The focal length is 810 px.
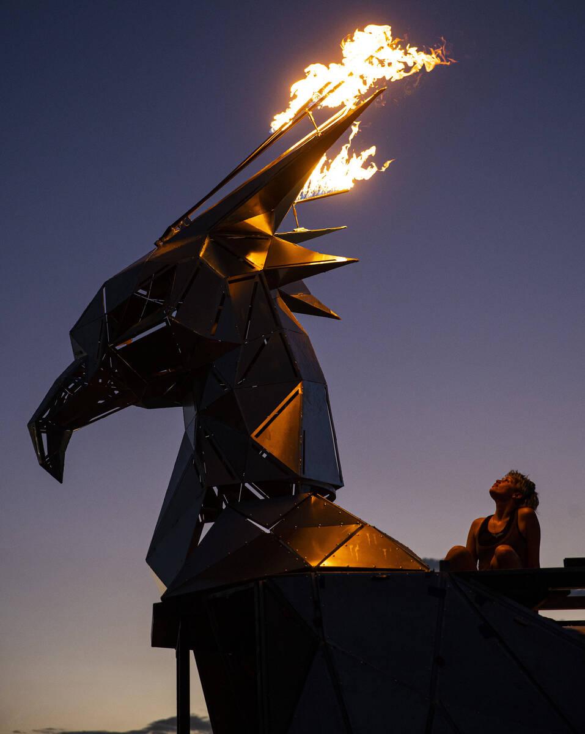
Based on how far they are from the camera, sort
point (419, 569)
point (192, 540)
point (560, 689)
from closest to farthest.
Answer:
point (560, 689) → point (419, 569) → point (192, 540)

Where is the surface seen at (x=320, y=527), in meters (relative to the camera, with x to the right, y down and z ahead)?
(0.35, 2.06, 10.38)

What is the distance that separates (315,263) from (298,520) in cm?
435

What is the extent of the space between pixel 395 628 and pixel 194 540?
155 inches

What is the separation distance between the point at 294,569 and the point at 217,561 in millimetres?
1375

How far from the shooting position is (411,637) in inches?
340

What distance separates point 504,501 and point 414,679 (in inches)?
105

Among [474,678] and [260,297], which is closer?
[474,678]

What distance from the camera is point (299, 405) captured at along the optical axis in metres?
11.8

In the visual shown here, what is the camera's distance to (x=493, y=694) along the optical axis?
26.8 feet

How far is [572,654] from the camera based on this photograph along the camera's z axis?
27.3 feet

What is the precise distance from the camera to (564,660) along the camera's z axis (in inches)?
327

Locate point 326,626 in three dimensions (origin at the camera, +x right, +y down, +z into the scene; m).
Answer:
(0.37, 2.82, 8.80)

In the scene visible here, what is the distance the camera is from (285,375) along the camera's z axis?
1195 cm

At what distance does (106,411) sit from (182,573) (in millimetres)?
3810

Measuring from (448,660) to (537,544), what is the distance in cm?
200

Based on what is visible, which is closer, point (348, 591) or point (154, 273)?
point (348, 591)

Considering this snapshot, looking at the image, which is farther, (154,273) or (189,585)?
(154,273)

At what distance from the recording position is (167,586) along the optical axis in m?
11.6

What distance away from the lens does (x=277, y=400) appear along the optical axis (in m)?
11.8

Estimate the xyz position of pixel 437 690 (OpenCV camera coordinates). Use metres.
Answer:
(1.48, 3.30, 8.26)

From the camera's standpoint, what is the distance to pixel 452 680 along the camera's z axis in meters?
8.30

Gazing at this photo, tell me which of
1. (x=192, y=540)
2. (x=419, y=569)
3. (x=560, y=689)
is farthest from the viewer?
(x=192, y=540)
